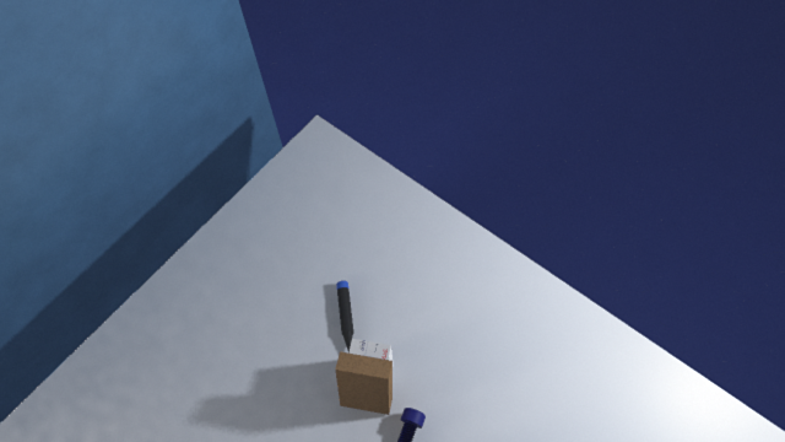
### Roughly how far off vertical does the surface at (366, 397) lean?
11°

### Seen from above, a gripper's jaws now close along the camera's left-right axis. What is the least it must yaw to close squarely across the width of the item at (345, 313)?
4°

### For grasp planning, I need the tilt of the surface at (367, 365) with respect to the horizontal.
11°

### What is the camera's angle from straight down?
28°

